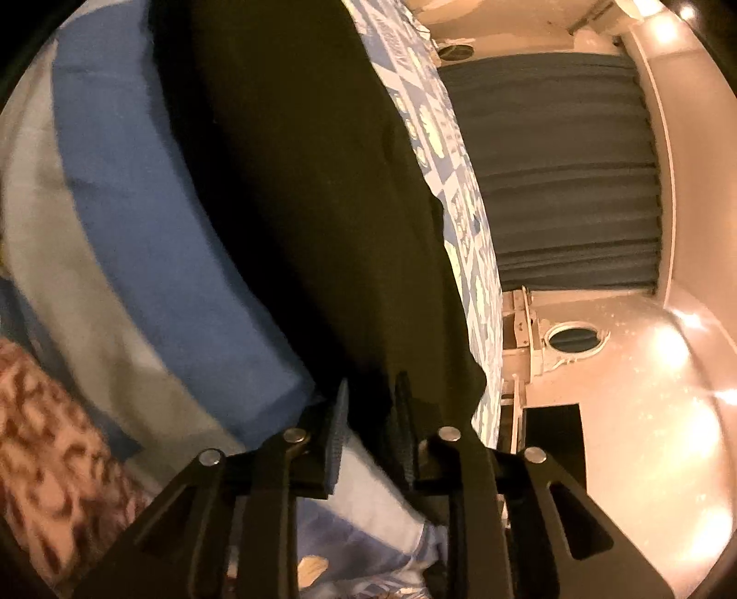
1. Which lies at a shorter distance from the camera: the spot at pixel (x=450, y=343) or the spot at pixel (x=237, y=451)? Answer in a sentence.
Of the two, the spot at pixel (x=450, y=343) and the spot at pixel (x=237, y=451), the one nearest the camera is the spot at pixel (x=237, y=451).
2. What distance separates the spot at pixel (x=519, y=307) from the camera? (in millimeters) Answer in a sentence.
The distance between the lens and the spot at pixel (x=519, y=307) is 2723 mm.
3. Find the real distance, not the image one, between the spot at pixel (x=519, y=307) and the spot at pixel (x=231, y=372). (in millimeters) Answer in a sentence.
Measured in 3D, the distance from the spot at pixel (x=519, y=307) to the spot at pixel (x=231, y=372) is 3102 mm.
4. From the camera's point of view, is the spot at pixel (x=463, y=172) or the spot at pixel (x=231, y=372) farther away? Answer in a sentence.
Of the spot at pixel (x=231, y=372) and the spot at pixel (x=463, y=172), the more remote from the camera is the spot at pixel (x=463, y=172).
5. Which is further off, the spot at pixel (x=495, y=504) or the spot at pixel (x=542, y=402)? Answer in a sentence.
When the spot at pixel (x=495, y=504) and the spot at pixel (x=542, y=402) are compared by camera distance, the farther is the spot at pixel (x=542, y=402).
